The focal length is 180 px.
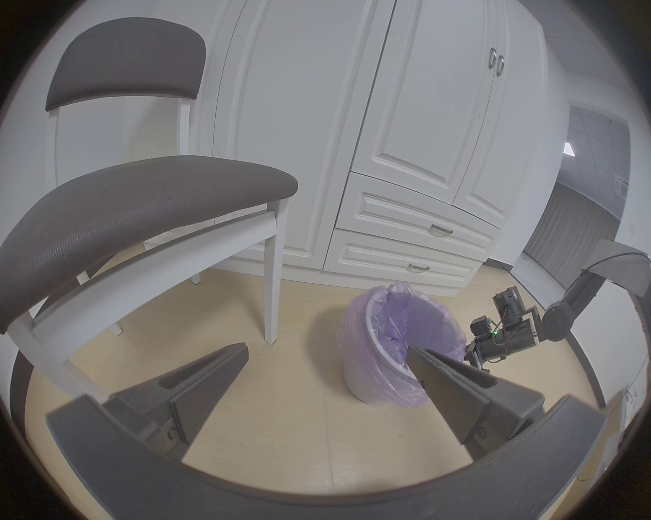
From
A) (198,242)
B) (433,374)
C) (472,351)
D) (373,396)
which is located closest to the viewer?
(433,374)

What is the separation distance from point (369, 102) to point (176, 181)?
48.8 cm

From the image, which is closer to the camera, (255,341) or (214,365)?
(214,365)

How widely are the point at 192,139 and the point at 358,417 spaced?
0.87m

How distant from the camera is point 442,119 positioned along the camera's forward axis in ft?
1.22

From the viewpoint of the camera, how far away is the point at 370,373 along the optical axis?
0.885ft

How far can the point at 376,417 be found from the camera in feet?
1.12

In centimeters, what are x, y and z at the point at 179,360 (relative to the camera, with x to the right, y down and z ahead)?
(-38.1, 26.0, 33.8)

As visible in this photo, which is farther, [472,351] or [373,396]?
[373,396]

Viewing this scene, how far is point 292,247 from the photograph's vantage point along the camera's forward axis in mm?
606

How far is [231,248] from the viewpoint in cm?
20.1

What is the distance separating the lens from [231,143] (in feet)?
1.29

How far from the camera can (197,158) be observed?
265 millimetres

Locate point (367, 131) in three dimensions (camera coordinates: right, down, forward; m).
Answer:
(0.114, -0.350, 0.404)

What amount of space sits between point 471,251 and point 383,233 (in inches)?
18.17

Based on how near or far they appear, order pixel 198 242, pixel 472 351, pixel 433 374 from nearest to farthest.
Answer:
1. pixel 433 374
2. pixel 198 242
3. pixel 472 351

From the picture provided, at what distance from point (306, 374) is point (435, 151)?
2.450ft

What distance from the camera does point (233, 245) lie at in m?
0.20

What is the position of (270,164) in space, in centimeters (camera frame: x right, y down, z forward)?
(-15.3, -27.0, 44.0)

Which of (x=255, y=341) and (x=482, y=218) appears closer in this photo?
(x=255, y=341)

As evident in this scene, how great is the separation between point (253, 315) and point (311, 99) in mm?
644

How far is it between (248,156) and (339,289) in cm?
57.7

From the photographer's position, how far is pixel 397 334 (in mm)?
410
